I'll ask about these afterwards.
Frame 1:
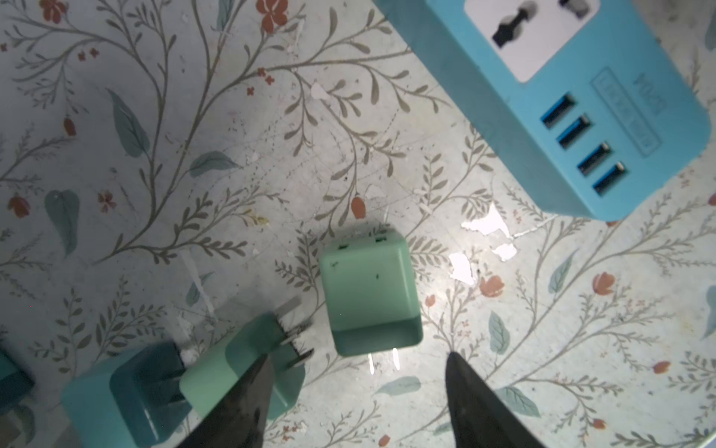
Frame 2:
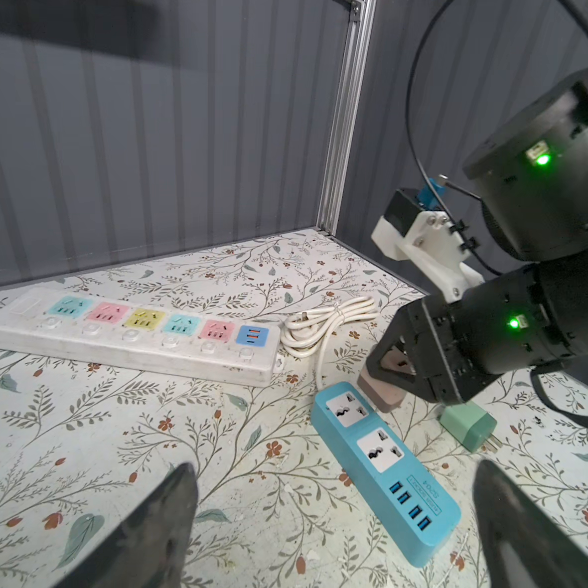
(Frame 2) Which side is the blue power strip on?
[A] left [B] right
[B]
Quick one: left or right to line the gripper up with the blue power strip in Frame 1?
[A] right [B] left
[A]
